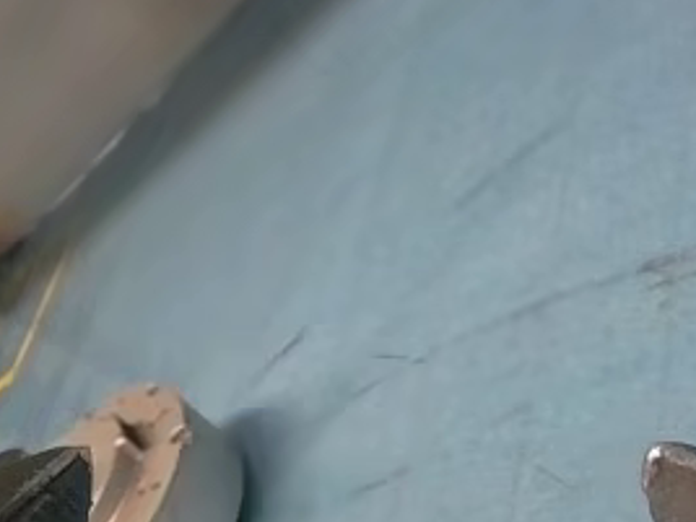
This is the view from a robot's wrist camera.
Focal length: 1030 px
Give me the range from the camera to the spot at pixel (281, 149). Use inches. Answer: Roughly 18.0 inches
Which is at less depth: the spot at pixel (164, 180) or the housing located at (162, 507)? Answer: The housing located at (162, 507)
Is the spot at pixel (380, 255) nearer to the camera than the spot at pixel (632, 99), or the other way round? Answer: The spot at pixel (632, 99)
